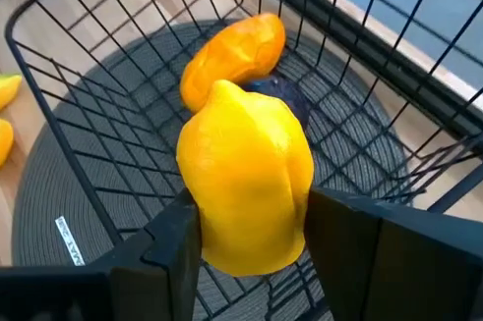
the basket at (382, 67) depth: 0.27 meters.
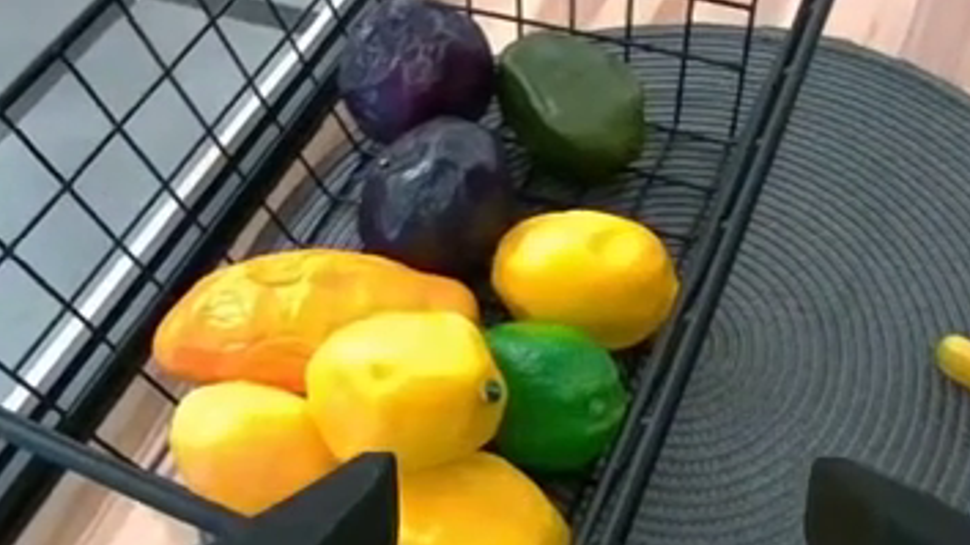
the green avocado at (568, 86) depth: 0.38 meters.
